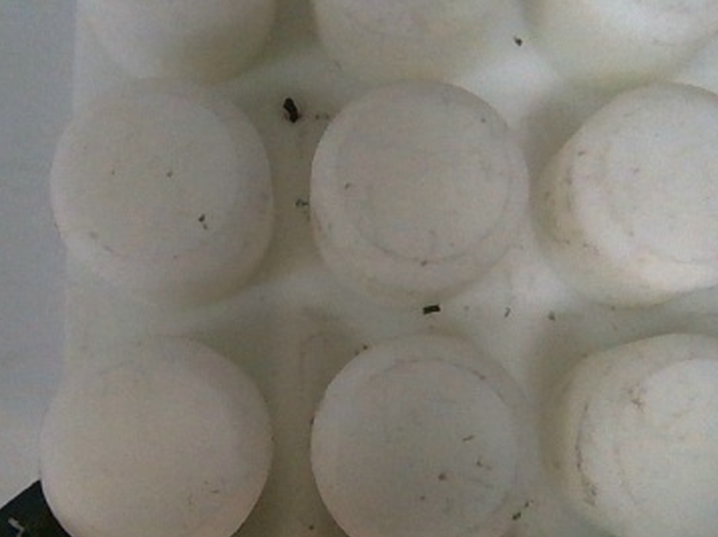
| distance from camera to point <87, 244> | 0.09 m |
| camera range to point <407, 314> | 0.10 m |
| point <409, 5>–point <350, 236> distance | 0.03 m |
